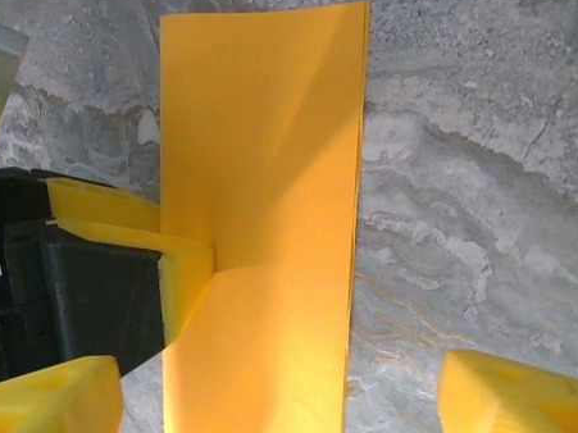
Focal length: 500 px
Prompt: Camera distance of the folded orange-yellow rectangle seen at x=259, y=264 in mm? Answer in JSON.
Response: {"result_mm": 201}

Prompt: How far is the spot at x=217, y=178 from where the picture was taken in mm? Answer in JSON.
Response: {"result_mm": 208}

Prompt: How far does the camera sit from the spot at x=292, y=42 in mm? Answer in JSON.
Response: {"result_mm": 175}

Prompt: If you measured straight from the spot at x=292, y=42 to the spot at x=438, y=291 with a ruler, what would you get in mm? Answer in JSON.
Response: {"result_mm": 98}

Prompt: Between the folded orange-yellow rectangle seen at x=259, y=264 and the spot at x=292, y=372, how far is it in mm? Answer in JSON.
Response: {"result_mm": 44}

Prompt: What is the depth value of the spot at x=292, y=372 in mm? Answer in JSON.
Response: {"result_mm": 199}

Prompt: Taking 80 mm as the threshold, is the spot at x=467, y=345 beyond it from the camera? Answer in JSON.
Response: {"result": true}

